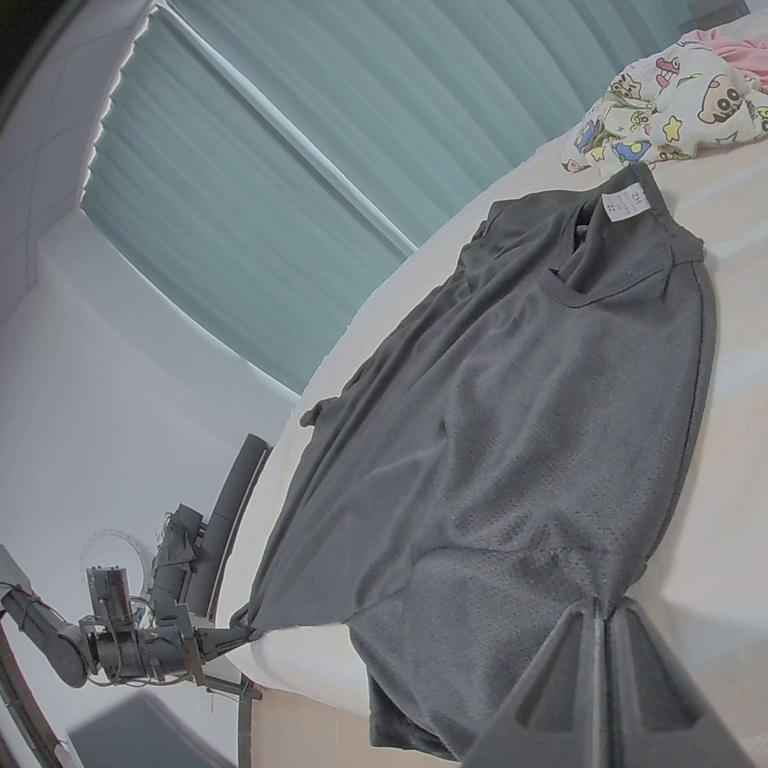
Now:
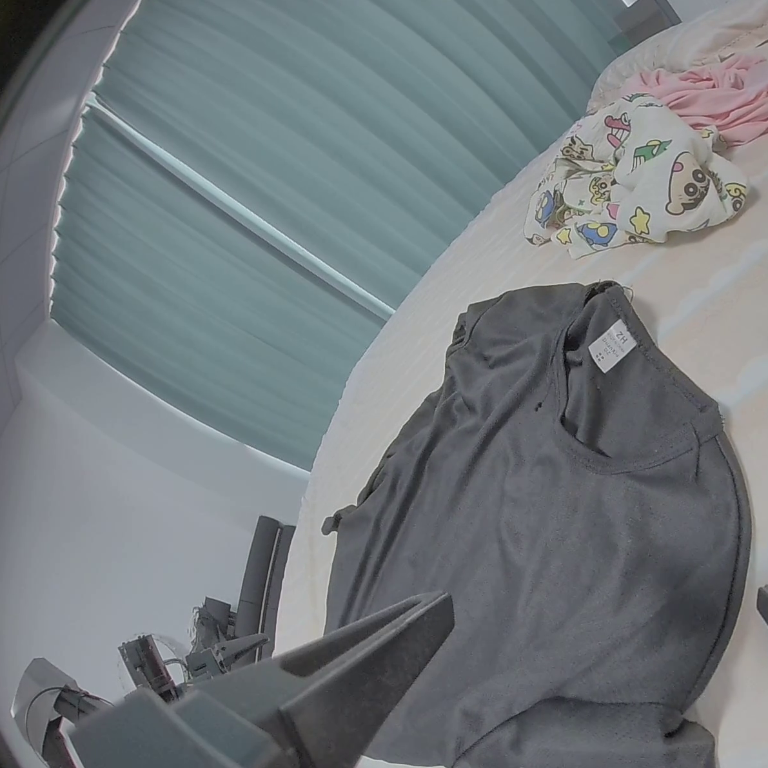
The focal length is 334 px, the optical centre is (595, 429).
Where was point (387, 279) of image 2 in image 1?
[415, 216]
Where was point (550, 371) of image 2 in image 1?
[559, 244]
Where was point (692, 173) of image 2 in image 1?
[727, 91]
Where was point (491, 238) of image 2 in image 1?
[527, 178]
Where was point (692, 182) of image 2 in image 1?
[725, 98]
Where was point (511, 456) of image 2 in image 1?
[501, 316]
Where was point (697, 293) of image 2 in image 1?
[715, 185]
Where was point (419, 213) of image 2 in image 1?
[461, 157]
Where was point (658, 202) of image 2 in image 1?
[691, 110]
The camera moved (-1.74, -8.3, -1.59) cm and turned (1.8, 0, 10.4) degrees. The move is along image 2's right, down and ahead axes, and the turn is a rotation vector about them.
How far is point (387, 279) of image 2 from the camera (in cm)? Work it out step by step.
In image 1: (415, 216)
Lens distortion: too large to triangulate
Estimated depth ≈ 141.1 cm
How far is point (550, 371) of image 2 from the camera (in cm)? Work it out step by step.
In image 1: (559, 244)
Lens distortion: too large to triangulate
Estimated depth ≈ 26.1 cm
